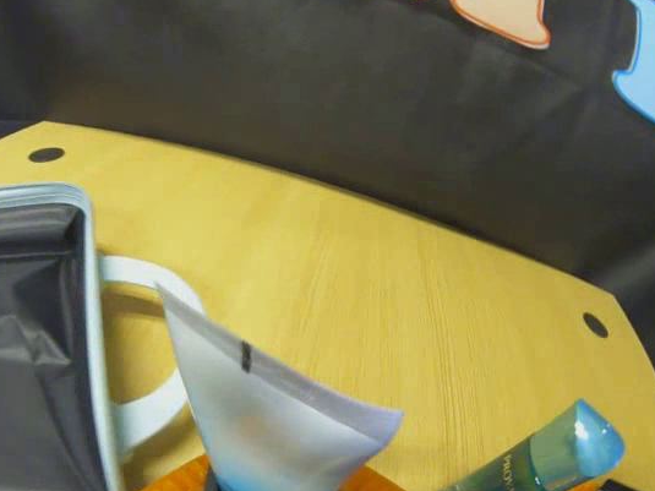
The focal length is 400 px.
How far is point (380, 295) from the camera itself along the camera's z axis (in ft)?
1.25

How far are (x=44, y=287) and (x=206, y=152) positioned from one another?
0.38m

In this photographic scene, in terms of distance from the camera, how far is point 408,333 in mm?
344

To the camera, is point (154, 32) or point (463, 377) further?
point (154, 32)

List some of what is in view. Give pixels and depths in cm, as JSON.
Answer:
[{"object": "white tube", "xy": [268, 412], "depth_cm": 7.4}, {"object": "bottle", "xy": [538, 467], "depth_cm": 12.4}]

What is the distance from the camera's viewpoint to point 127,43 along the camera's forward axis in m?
0.45

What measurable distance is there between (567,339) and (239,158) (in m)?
0.54

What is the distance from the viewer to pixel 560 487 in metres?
0.11

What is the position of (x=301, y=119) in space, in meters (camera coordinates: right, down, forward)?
(-0.031, -0.196, 0.510)

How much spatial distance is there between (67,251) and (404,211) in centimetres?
44.8

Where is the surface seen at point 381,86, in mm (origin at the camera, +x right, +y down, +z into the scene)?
(74, -233, 465)

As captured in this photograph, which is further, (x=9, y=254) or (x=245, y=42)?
(x=245, y=42)

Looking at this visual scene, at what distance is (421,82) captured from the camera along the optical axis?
454 mm

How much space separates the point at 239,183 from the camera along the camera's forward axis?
1.663 feet

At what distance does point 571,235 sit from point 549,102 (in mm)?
243

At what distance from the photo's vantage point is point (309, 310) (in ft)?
1.09

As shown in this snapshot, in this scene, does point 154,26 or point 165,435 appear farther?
point 154,26

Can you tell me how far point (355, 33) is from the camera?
1.389 feet
